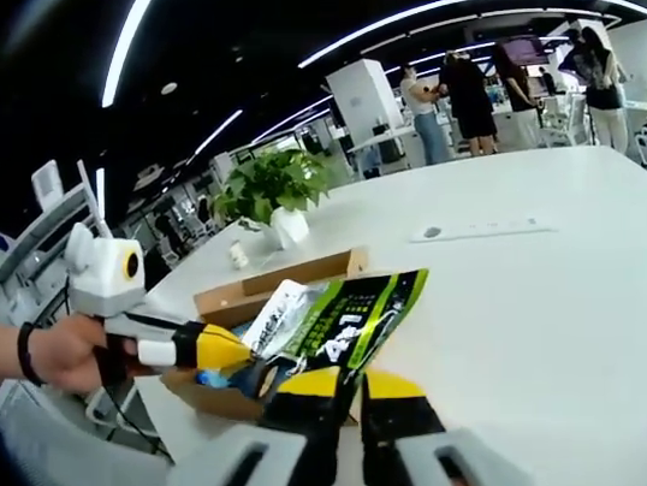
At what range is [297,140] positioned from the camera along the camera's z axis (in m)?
6.14

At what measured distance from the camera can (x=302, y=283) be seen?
0.50 meters

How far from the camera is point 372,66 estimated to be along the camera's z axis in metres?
4.66

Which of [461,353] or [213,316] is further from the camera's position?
[213,316]

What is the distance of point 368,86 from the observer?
4736 mm

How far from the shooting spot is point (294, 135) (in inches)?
240.05

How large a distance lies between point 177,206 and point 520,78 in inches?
267.61

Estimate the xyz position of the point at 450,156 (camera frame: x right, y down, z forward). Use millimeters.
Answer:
(1430, -1006, 2525)

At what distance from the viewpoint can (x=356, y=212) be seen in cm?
81.5

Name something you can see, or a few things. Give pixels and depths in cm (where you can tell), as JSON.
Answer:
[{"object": "pouch", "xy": [336, 318], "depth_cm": 15.7}, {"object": "box", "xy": [275, 282]}]

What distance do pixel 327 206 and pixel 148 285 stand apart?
220.3cm

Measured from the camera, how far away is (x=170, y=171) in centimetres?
532.9

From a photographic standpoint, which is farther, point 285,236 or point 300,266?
point 285,236

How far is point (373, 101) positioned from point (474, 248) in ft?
18.17

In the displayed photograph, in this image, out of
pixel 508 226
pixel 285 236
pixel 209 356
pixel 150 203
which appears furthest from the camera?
pixel 150 203

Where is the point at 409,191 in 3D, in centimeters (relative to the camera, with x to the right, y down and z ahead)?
(27.8, -16.9, 78.1)

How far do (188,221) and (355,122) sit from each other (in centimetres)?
443.6

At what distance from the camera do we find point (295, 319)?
196mm
